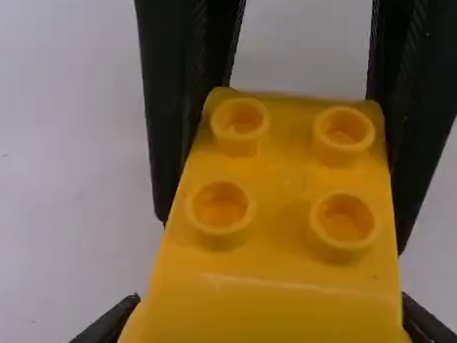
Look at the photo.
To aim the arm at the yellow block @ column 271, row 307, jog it 0.00 m to the right and 0.03 m up.
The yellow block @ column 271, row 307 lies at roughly 0.05 m from the camera.
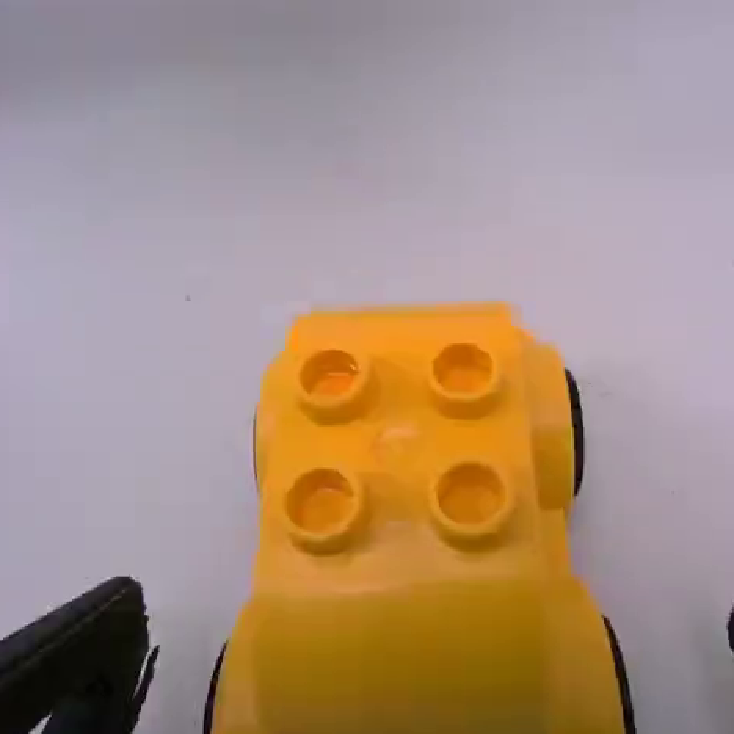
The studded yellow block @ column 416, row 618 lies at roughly 0.07 m from the camera.
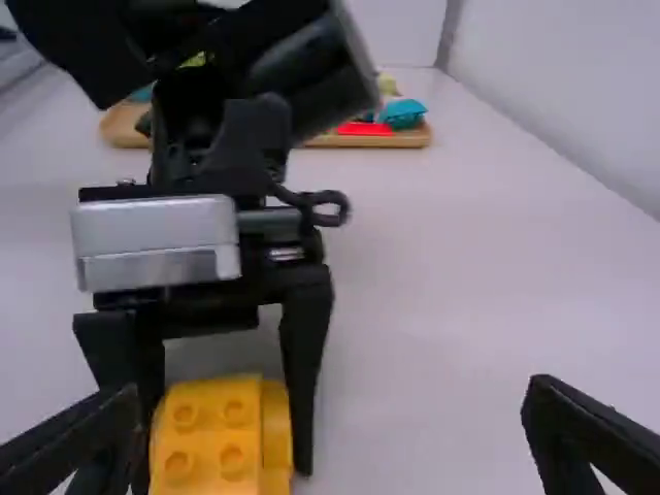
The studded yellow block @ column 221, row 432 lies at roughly 0.14 m from the camera.
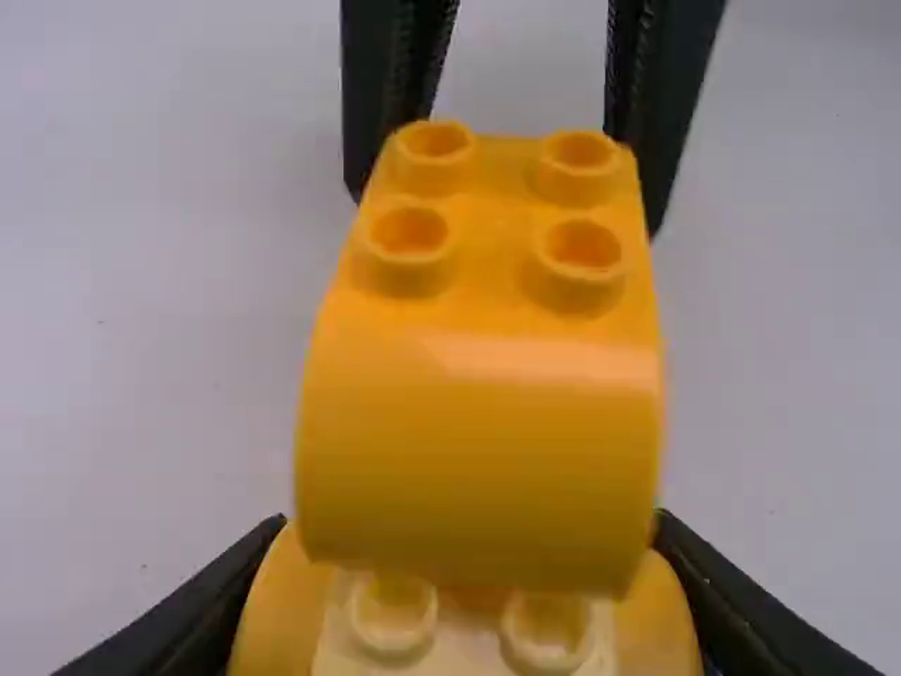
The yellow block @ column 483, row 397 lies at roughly 0.05 m from the camera.
